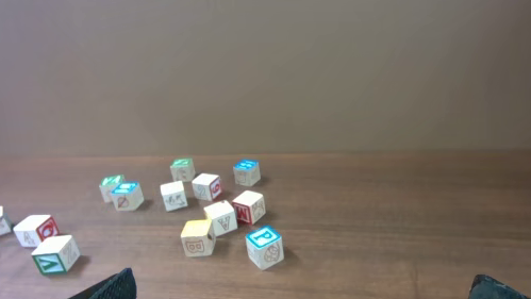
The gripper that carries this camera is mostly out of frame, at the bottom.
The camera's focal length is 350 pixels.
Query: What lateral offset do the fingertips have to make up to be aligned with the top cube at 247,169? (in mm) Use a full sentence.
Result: To line the gripper up with the top cube at 247,169, it needs to move 86 mm left.
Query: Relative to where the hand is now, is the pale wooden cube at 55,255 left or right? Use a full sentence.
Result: Measured against the claw, the pale wooden cube at 55,255 lies left.
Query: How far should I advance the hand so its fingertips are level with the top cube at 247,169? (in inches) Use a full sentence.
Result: In the gripper's forward direction, the gap from the tips to the top cube at 247,169 measures 15.9 in.
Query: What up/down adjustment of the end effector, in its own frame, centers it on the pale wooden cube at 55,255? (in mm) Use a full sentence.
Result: The TCP, moving up or down in the end effector's frame to center on the pale wooden cube at 55,255, needs to go 176 mm down.
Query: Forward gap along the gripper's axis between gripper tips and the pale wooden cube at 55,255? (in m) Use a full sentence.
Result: Along the gripper's pointing direction, the pale wooden cube at 55,255 lies ahead of the fingertips by 0.227 m.
